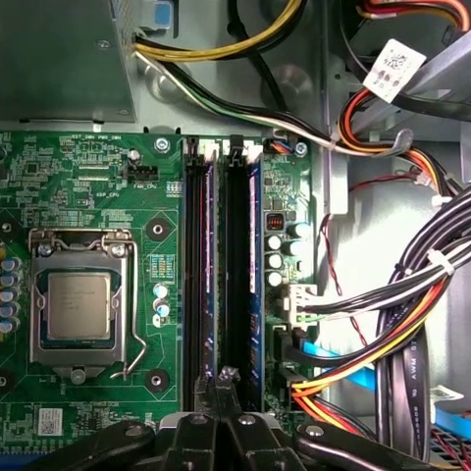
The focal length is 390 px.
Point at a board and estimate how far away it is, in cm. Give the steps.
Location: (67, 181)
Edge pixels: (29, 132), (29, 451)
Apparent span = 451 - 132 = 319 px
Physical span ≈ 15.7 cm
Distance = focal length * physical span / apparent span = 390 * 15.7 / 319 = 19.2 cm
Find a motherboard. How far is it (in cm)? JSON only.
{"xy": [69, 274], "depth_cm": 18.8}
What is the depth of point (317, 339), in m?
0.203
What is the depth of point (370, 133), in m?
0.186
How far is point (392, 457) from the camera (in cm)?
8.5
